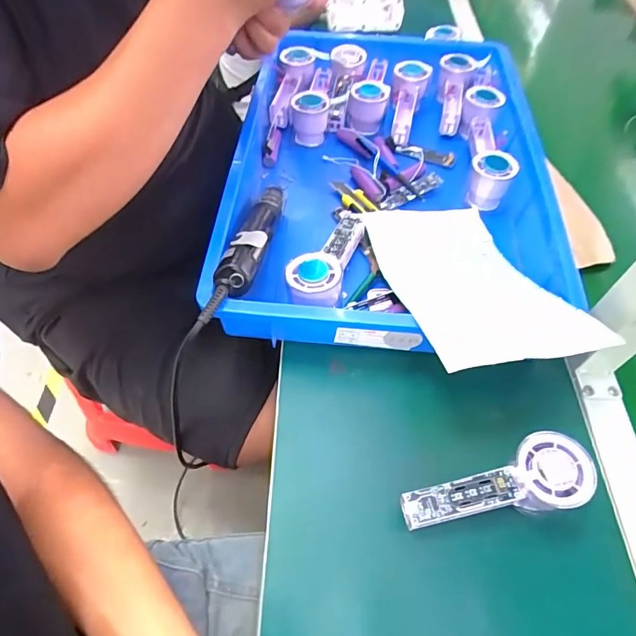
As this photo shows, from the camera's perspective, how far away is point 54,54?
40.0 cm

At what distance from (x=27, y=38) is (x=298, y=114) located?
34.5cm

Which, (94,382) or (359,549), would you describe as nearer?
(359,549)

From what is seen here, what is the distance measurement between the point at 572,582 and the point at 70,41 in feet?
2.059

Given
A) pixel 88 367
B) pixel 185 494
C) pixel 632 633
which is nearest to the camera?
pixel 632 633

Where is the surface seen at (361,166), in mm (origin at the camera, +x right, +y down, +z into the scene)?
(59, -207, 626)

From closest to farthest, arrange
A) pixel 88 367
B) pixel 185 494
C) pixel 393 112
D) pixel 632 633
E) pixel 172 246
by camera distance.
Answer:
pixel 632 633 → pixel 88 367 → pixel 172 246 → pixel 393 112 → pixel 185 494

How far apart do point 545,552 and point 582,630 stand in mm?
56

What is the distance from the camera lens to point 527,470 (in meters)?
0.364

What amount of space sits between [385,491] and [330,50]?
26.03 inches

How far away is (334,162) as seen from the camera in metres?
0.657

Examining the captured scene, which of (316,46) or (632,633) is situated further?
(316,46)

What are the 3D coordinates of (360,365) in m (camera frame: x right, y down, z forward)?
(0.045, 0.050, 0.476)

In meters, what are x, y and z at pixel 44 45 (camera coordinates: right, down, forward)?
(-0.236, -0.235, 0.394)

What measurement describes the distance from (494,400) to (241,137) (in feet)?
1.522

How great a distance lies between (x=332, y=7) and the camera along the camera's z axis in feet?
2.961

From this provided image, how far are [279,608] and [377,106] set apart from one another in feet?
2.073

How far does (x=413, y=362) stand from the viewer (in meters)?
0.477

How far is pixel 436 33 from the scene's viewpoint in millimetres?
771

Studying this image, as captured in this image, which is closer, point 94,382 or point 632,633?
point 632,633

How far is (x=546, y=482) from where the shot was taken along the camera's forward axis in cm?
35.5

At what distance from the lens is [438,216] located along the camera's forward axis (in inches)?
23.25

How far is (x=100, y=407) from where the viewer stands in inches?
40.07
